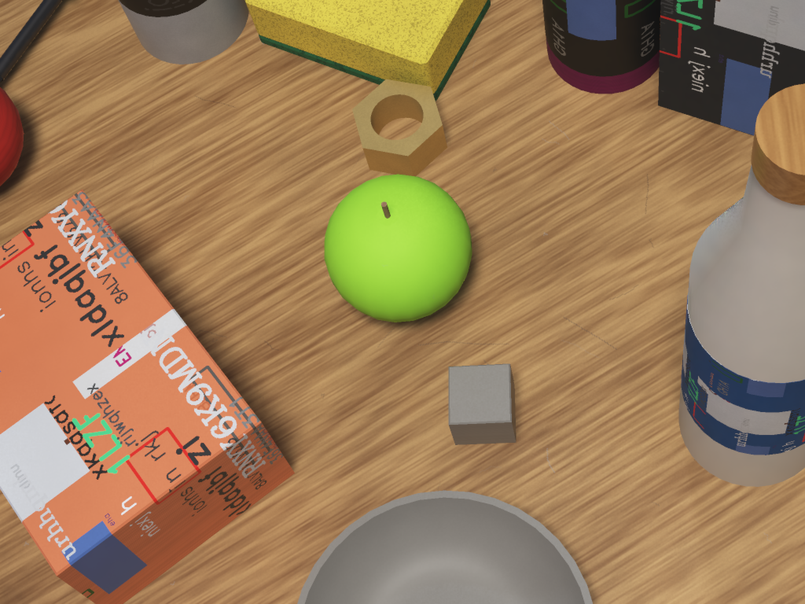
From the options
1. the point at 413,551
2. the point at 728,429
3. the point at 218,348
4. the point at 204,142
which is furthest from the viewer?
the point at 204,142

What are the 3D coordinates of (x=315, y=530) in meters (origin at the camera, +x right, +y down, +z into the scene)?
(-0.037, 0.097, 0.620)

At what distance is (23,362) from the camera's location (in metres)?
0.601

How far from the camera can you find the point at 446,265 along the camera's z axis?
615 mm

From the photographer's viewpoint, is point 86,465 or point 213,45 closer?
point 86,465

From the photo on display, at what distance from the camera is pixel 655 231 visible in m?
0.657

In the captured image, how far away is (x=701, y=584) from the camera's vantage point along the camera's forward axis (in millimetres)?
587

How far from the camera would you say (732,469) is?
0.589 meters

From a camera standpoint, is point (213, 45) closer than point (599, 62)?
No

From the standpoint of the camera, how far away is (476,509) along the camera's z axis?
0.594 metres

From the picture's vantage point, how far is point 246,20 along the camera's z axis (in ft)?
2.425

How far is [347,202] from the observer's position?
62.5 centimetres

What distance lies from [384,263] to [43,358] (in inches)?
5.74

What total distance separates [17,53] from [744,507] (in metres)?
0.421

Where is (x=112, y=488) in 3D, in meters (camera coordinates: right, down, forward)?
(-0.114, 0.073, 0.571)

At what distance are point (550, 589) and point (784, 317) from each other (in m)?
0.174

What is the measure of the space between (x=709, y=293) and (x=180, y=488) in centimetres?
22.3
